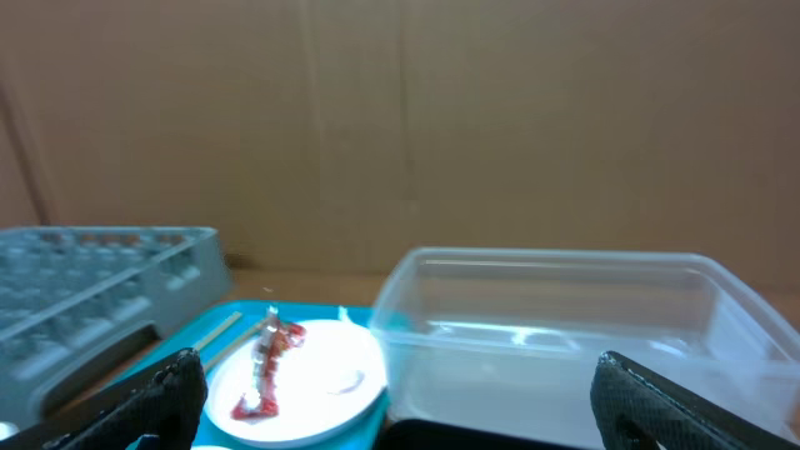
How far apart are the jaw tips and the round white plate near (340, 350)? Tell me briefly.
Answer:
15.8 inches away.
